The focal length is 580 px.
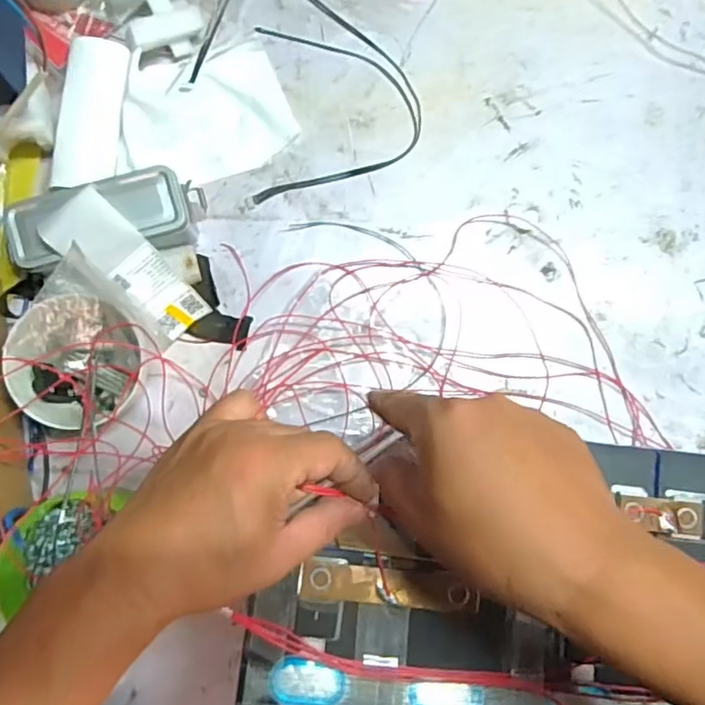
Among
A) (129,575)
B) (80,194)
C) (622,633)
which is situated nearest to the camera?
(622,633)

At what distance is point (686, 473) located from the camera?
1.189ft

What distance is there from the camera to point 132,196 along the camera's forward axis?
1.636ft

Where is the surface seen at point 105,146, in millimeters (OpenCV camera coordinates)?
(-234, -195, 546)

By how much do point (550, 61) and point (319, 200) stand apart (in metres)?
0.281

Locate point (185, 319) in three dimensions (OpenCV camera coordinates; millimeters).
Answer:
(-157, -31, 543)

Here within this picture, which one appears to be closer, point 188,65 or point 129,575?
point 129,575

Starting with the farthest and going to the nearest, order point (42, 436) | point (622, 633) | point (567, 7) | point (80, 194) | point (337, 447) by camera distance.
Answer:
point (567, 7) > point (42, 436) > point (80, 194) > point (337, 447) > point (622, 633)

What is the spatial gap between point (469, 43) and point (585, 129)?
0.484ft

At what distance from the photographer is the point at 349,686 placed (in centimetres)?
33.4

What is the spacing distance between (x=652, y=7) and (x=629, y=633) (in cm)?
65.4

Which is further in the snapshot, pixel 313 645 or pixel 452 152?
pixel 452 152

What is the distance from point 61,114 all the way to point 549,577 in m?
0.555

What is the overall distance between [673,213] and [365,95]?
33.7cm

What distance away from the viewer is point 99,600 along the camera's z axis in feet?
0.877

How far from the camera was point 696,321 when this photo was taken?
0.576 metres

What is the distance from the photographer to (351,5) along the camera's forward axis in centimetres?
58.5

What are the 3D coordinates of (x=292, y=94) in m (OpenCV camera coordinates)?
(-0.060, -0.258, 0.574)

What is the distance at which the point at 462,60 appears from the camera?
1.927ft

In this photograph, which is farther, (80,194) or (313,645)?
(80,194)

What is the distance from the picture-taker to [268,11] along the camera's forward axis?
0.578 meters

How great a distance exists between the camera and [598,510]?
0.245 meters

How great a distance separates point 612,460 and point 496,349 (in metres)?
0.208
